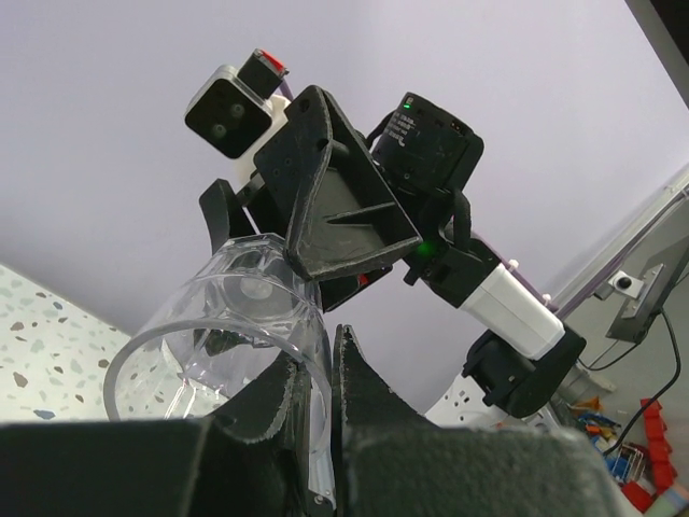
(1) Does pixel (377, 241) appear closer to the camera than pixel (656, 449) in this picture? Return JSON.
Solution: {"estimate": true}
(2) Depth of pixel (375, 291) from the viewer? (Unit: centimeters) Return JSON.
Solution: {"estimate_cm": 79.1}
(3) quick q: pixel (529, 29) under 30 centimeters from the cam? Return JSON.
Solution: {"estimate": false}
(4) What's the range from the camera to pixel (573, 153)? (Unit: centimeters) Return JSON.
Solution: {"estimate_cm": 74.5}
